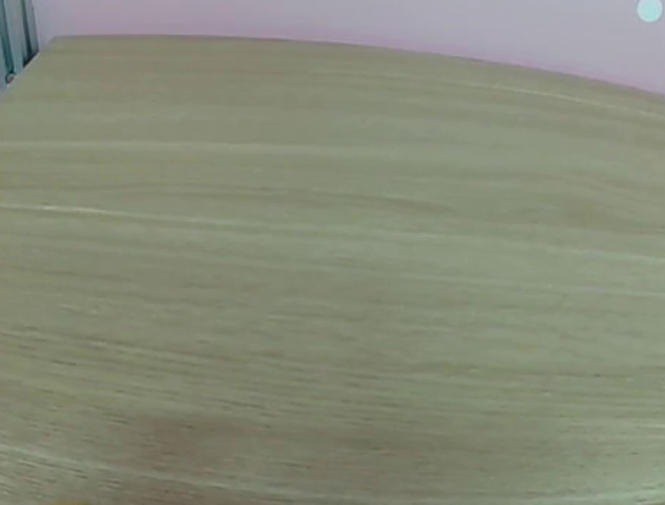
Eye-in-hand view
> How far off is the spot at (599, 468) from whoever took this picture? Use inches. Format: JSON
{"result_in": 7.8}
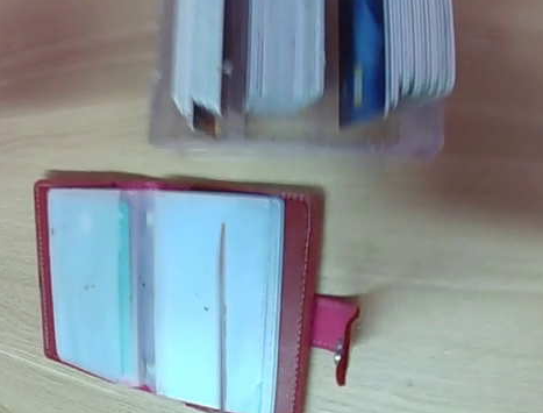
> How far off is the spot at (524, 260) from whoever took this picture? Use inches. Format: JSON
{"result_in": 6.4}
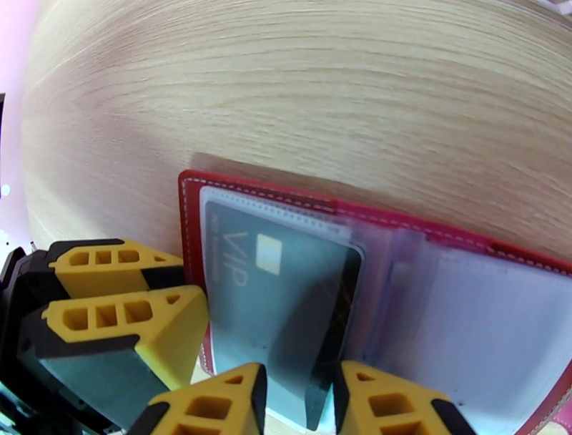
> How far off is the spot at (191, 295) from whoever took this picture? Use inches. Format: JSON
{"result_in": 4.0}
